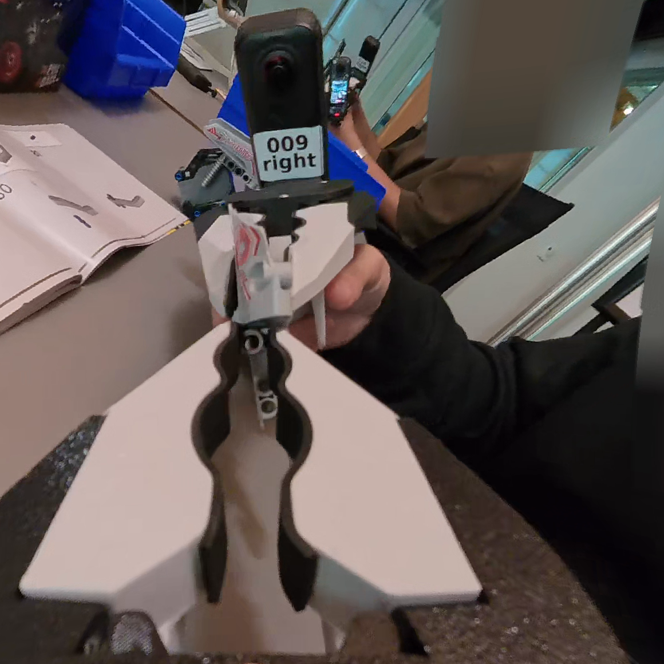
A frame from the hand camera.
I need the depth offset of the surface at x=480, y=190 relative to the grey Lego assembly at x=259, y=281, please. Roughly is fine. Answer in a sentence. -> The depth gap between the grey Lego assembly at x=259, y=281 and the farther surface at x=480, y=190 is 43 inches.
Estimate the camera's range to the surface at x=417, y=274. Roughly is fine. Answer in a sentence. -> Seen from the camera, the surface at x=417, y=274 lies at a depth of 53 inches.
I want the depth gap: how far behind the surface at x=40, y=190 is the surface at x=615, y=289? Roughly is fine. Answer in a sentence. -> The offset in depth of the surface at x=615, y=289 relative to the surface at x=40, y=190 is 25 inches.
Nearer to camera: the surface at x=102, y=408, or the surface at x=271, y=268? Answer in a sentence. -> Out of the surface at x=102, y=408 and the surface at x=271, y=268, closest to the camera is the surface at x=271, y=268.
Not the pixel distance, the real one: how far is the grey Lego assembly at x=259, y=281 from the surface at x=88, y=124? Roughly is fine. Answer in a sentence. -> The distance of the grey Lego assembly at x=259, y=281 from the surface at x=88, y=124 is about 15 inches.
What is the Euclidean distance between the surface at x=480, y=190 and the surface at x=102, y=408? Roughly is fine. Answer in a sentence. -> The actual distance between the surface at x=480, y=190 and the surface at x=102, y=408 is close to 47 inches.
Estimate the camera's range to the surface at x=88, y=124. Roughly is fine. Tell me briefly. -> The depth at the surface at x=88, y=124 is 16 inches.
